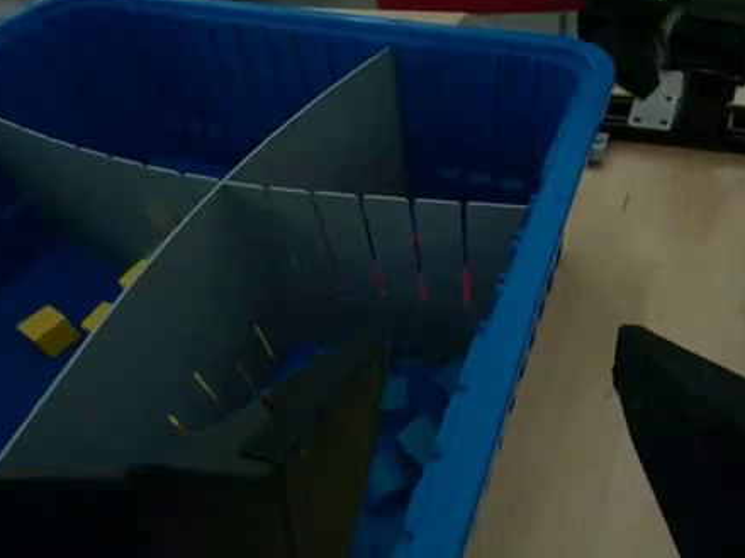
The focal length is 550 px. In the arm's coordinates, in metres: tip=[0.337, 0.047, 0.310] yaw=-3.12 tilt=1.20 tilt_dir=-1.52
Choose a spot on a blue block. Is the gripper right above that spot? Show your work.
Blue block: pixel (418, 436)
Going straight down, the gripper lands: below the image
Offset right in the image ≈ -0.061 m
Offset up in the image ≈ 0.142 m
Image right, in the arm's axes = (cos(yaw), sin(yaw)) = (cos(-3.12), sin(-3.12)) = (-1.000, -0.022)
Image up, in the arm's axes = (-sin(yaw), cos(yaw)) = (0.022, -1.000)
Move = offset right × image right + offset up × image up = -0.061 × (-1.000, -0.022) + 0.142 × (0.022, -1.000) = (0.064, -0.141) m
Goal = tip + move = (0.337, 0.047) + (0.064, -0.141) = (0.401, -0.094) m
Length of the move = √(0.064² + (-0.141)²) = 0.155 m
Lined up (within 0.02 m)? 0.155 ≥ 0.02, so no
